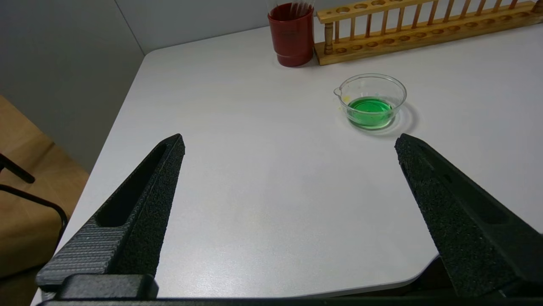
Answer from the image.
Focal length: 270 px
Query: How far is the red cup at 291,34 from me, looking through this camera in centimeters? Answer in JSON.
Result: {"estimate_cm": 45.8}
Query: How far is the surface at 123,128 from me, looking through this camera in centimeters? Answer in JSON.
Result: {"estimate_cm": 47.7}
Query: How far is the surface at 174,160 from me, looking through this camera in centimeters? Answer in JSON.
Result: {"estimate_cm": 11.1}
